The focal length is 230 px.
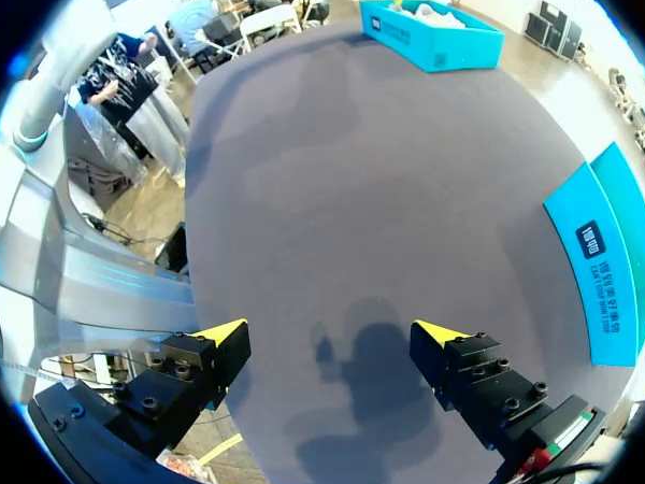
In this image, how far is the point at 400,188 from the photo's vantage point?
32.7cm

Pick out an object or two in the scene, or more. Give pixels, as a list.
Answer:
- shoebox [434, 30]

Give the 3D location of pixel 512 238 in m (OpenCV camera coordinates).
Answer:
(0.295, -0.006, 0.261)

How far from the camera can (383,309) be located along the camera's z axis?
0.920 ft

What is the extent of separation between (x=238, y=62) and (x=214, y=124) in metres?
0.406

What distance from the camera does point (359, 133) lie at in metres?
0.376

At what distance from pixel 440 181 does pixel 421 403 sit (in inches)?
13.15

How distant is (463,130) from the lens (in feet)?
1.100

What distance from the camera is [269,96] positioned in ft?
1.570

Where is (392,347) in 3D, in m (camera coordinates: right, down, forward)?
(0.091, 0.138, 0.262)

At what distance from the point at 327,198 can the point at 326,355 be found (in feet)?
0.758

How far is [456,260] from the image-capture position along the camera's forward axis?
27.6cm

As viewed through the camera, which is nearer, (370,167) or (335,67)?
(370,167)

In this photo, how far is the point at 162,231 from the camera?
1475mm

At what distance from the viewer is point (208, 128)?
0.495 metres

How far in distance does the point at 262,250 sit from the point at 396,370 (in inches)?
10.30

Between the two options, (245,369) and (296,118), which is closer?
(245,369)

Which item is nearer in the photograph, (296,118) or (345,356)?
(345,356)
